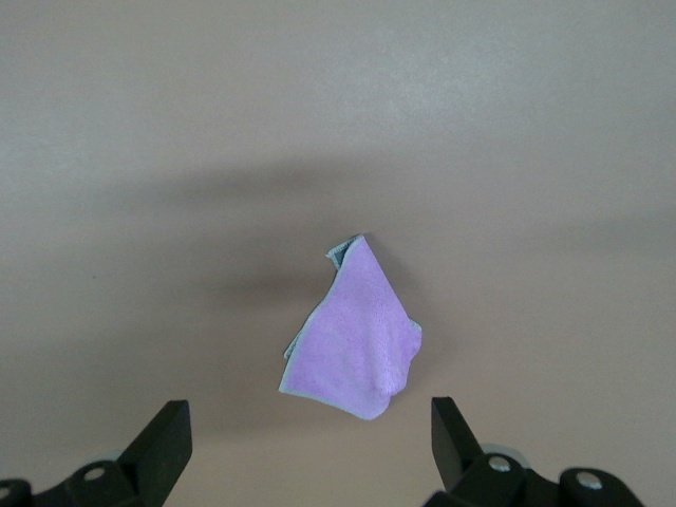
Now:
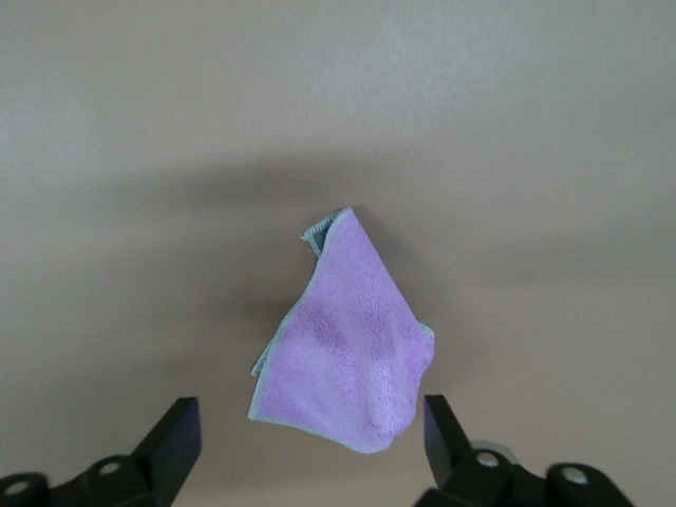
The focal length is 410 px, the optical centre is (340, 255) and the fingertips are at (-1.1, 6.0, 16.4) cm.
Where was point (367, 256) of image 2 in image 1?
[374, 270]
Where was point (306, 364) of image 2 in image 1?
[326, 349]
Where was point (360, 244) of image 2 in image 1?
[369, 262]
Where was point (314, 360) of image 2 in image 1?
[332, 346]
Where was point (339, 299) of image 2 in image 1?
[353, 301]
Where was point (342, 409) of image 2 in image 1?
[353, 382]
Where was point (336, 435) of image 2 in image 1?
[346, 405]
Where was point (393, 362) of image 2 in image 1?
[391, 345]
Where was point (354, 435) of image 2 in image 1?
[360, 402]
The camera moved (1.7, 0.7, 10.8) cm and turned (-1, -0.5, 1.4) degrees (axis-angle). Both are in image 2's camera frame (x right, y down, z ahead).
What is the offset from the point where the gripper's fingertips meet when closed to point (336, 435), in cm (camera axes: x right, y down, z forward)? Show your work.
In image 1: (346, 405)
Lens distortion: small
Without the rotation = (346, 405) rotated by (1, 0.5, -1.4) degrees = (353, 397)
Shift in y = 397 − 435 = -38 px
Pixels from centre = 397 − 255 = 142 px
Depth = (focal length × move down − pixels from centre × move ahead) ÷ shift = (410 × 0.7 − 142 × 10.8) ÷ (-38) = (287 − 1533.6) ÷ (-38) = -1246.6 ÷ (-38) = 32.8 cm
Right of the camera ≈ -0.3 cm
Down from the camera ≈ 14.6 cm
Offset = (right, down, depth) − fingertips = (-0.3, 14.6, 32.8) − (-1.1, 6.0, 16.4) = (0.8, 8.6, 16.4) cm
Between the fingers? no
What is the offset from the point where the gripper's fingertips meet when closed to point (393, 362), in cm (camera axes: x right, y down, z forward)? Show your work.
In image 1: (391, 345)
Lens distortion: small, but the parallax is too slight for a reliable depth
Depth ≈ 27.9 cm
Right of the camera = (x − centre x) × depth ÷ focal length = (393 − 340) × 27.9 ÷ 410 = 3.6 cm
Down from the camera = (y − centre y) × depth ÷ focal length = (362 − 255) × 27.9 ÷ 410 = 7.3 cm
Offset = (right, down, depth) − fingertips = (3.6, 7.3, 27.9) − (-1.1, 6.0, 16.4) = (4.7, 1.3, 11.5) cm
Between the fingers? no
